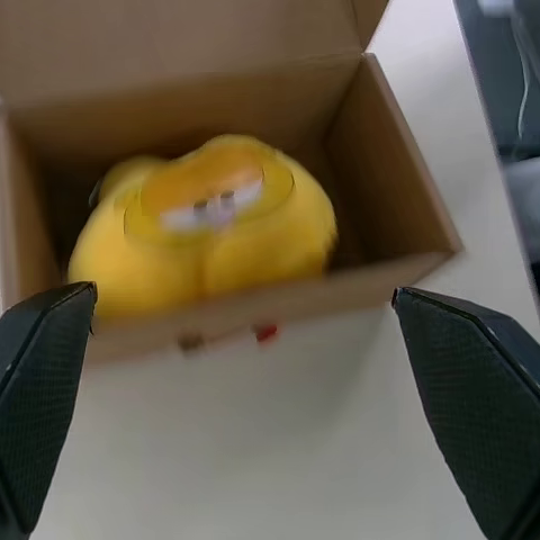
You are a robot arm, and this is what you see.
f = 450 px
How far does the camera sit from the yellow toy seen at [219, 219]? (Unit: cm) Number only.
17

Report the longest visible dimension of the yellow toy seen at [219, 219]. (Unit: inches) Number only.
4

